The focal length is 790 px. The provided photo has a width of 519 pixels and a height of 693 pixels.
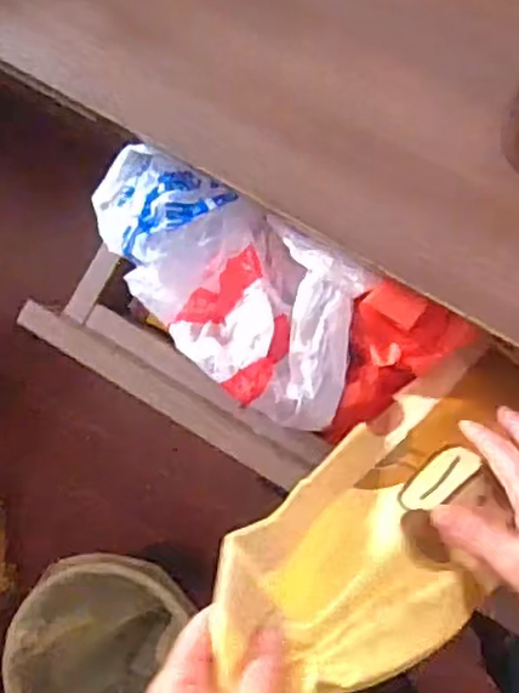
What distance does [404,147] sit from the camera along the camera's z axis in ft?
1.630

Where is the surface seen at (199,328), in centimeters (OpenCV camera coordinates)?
(-4.2, -1.3, 56.1)

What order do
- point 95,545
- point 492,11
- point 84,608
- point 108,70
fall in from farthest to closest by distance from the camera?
point 95,545
point 84,608
point 108,70
point 492,11

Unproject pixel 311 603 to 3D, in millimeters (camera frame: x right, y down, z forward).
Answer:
(27, 136, 421)

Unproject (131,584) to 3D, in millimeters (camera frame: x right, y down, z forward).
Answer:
(-175, 327, 1096)

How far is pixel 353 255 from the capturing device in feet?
1.713

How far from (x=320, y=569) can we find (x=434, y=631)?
73mm

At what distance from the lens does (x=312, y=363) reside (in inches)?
21.25

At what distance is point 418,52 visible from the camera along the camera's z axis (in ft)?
1.601

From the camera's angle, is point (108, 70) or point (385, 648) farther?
point (108, 70)

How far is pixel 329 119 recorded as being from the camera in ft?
1.678

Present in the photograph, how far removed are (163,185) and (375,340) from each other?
18.4cm

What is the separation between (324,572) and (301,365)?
0.151 meters

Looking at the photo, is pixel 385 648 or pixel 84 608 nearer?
pixel 385 648

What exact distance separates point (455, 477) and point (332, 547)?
103 millimetres

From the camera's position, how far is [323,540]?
1.481ft

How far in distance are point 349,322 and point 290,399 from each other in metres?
0.068

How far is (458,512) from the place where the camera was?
459mm

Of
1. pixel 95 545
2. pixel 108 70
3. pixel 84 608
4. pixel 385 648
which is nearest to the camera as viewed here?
pixel 385 648

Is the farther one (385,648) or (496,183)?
(496,183)

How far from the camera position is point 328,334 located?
548 mm

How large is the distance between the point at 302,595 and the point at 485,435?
16.2 cm

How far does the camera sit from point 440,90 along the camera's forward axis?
19.14 inches
